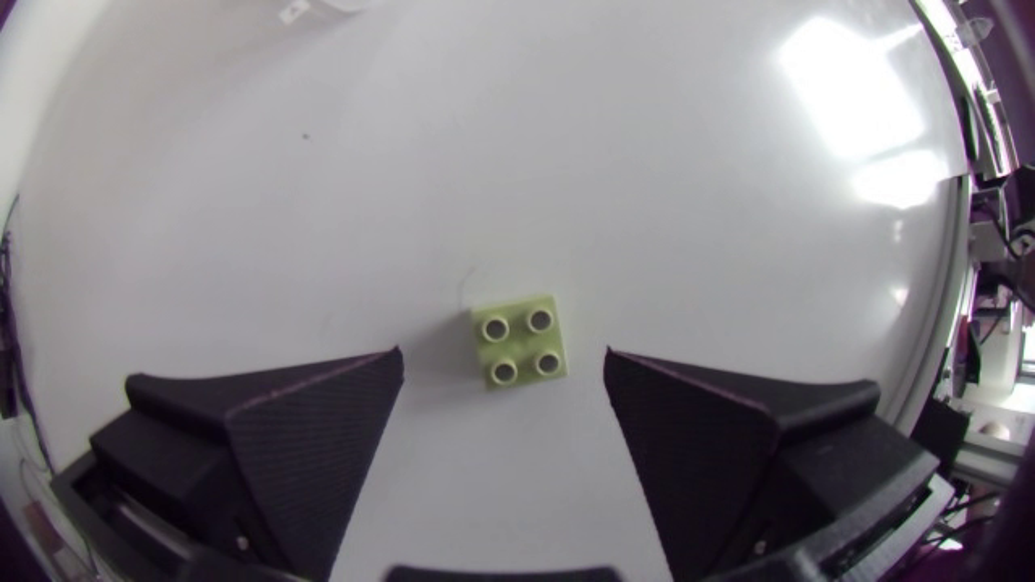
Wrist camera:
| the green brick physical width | 0.030 m. |
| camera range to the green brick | 0.129 m. |
